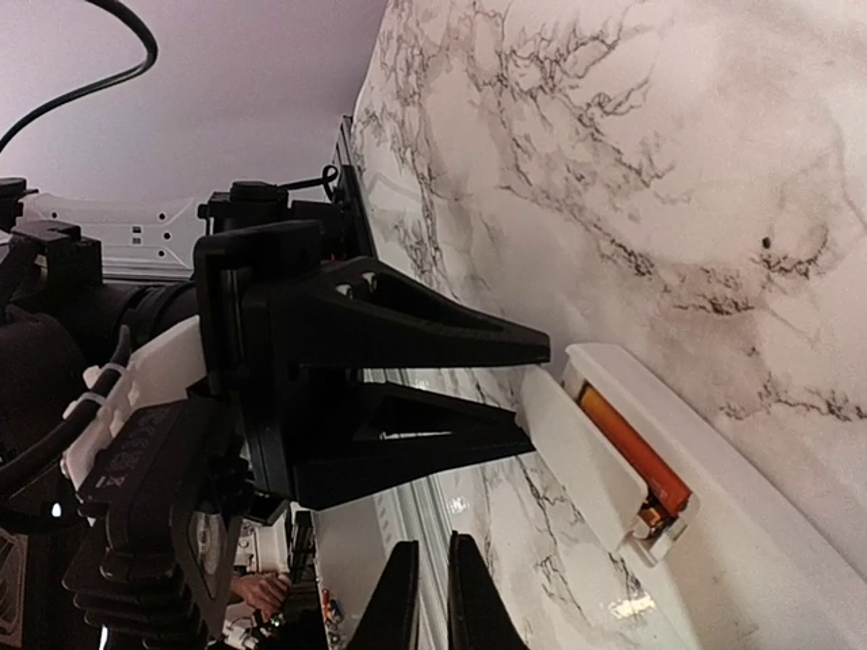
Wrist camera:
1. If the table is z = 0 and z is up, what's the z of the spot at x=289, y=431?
93 millimeters
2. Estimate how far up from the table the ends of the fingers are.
68 millimeters
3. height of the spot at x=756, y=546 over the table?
21 millimeters
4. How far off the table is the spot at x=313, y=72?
55 millimeters
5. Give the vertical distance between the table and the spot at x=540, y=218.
0 millimeters
